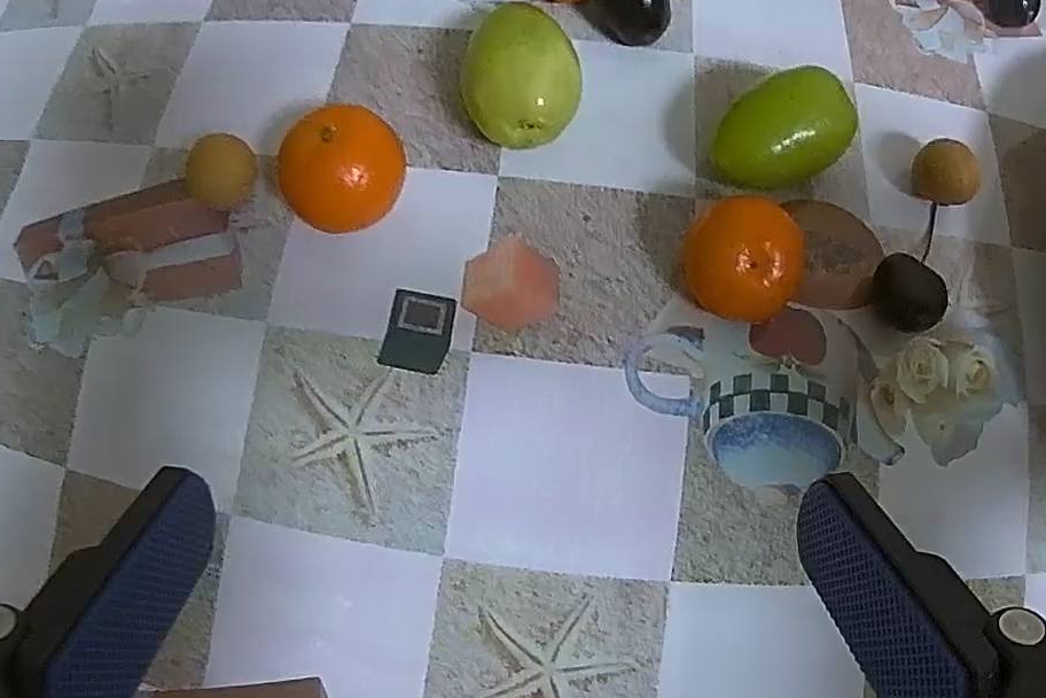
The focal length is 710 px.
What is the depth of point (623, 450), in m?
0.201
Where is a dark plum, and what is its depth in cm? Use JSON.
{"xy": [630, 7], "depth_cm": 23.7}
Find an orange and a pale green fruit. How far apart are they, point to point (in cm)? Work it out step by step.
Orange: pixel (341, 168), depth ≈ 20.3 cm
Pale green fruit: pixel (521, 75), depth ≈ 21.0 cm
Gap in the image plane ≈ 6.1 cm
Depth gap = 21.0 - 20.3 = 0.7 cm
Distance = √(gap in the image plane² + depth gap²) = √(6.1² + 0.7²) = 6.1 cm
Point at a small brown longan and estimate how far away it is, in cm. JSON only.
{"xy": [220, 171], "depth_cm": 21.9}
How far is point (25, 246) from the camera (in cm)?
23.1
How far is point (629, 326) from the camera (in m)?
0.214
